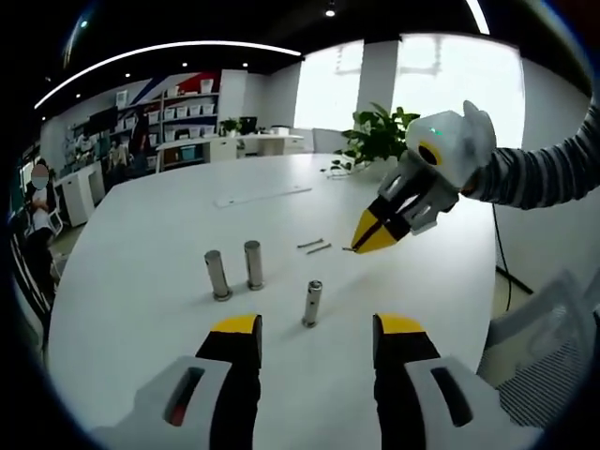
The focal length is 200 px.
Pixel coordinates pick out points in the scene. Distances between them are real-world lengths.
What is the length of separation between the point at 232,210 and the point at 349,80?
3.57 metres

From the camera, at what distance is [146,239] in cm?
29.2

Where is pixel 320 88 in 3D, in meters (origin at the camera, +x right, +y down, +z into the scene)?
(0.143, -2.871, 3.301)

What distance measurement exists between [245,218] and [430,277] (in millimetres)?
380

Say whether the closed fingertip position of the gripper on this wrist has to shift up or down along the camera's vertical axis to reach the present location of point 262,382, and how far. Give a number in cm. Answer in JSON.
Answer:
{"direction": "down", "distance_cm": 8.3}

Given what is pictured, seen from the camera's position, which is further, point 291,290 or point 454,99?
point 454,99

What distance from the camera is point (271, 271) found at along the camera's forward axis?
278 mm

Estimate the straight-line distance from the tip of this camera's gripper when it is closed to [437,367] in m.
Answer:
0.08

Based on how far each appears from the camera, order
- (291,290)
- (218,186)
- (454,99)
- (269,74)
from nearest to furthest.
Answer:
(291,290)
(218,186)
(454,99)
(269,74)

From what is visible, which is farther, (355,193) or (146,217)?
(355,193)

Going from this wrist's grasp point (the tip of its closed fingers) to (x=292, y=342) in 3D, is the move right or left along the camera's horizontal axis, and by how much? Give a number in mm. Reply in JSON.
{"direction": "left", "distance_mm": 26}

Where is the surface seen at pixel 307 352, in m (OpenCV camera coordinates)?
(-0.006, 0.125, 0.175)

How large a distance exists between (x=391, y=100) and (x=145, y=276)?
9.790ft

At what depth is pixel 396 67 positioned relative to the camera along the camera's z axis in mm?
1889

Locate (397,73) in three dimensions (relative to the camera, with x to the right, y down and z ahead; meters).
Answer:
(1.180, -2.173, 1.937)

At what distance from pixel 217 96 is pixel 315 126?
2.89m

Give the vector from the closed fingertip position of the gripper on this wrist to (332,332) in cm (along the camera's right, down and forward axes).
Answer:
(1.8, 5.5, 8.4)

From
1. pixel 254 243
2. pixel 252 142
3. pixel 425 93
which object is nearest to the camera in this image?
pixel 254 243

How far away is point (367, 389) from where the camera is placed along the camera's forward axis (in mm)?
139

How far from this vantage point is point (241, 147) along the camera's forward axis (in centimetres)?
397.9

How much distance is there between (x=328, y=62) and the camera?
2922 millimetres

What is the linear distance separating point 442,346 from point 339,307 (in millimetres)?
148

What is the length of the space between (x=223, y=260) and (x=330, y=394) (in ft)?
0.78

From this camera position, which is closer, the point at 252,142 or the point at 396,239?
the point at 396,239

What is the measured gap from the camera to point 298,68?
141.23 inches

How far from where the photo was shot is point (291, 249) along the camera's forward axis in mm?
329

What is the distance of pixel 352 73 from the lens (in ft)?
8.67
